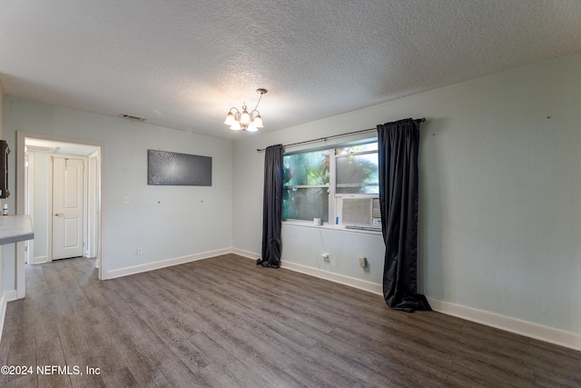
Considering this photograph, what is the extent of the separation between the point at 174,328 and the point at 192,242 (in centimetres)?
250

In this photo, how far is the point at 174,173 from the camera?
14.6ft

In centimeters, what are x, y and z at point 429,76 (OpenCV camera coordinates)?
(140, -117, 248)

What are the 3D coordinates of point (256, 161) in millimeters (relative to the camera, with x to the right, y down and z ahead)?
(-665, -638, 4832)

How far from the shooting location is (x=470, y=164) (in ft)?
8.45

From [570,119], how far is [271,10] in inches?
102

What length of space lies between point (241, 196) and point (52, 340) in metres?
3.41

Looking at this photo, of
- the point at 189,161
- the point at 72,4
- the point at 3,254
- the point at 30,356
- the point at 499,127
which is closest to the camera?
the point at 72,4

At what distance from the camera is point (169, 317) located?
2582mm

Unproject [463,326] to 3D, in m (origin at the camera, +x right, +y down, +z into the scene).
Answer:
(1.69, 1.30, 2.42)

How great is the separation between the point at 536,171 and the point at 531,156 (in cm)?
14

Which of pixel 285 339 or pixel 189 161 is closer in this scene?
pixel 285 339

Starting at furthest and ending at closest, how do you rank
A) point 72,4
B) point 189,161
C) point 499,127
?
1. point 189,161
2. point 499,127
3. point 72,4

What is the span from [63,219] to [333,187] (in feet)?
17.6

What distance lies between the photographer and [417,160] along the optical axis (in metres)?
2.82

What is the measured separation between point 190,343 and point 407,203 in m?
2.60

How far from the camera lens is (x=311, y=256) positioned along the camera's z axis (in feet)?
13.0

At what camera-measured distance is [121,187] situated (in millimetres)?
3863

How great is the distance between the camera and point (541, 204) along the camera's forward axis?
2.22m

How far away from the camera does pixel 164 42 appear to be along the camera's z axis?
1923mm

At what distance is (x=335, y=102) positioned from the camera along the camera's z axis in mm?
3133

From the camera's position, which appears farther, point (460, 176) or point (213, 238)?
point (213, 238)

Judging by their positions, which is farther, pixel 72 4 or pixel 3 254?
pixel 3 254
